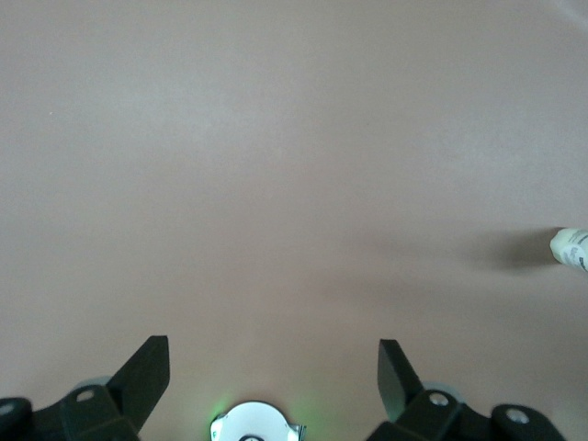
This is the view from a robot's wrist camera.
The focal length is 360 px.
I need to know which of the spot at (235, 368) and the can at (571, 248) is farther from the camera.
spot at (235, 368)

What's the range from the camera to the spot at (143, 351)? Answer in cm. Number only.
13.4

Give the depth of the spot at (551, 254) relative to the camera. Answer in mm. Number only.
703

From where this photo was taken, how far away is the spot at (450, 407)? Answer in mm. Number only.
101

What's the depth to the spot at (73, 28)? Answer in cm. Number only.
65.0

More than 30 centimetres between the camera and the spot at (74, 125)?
yes

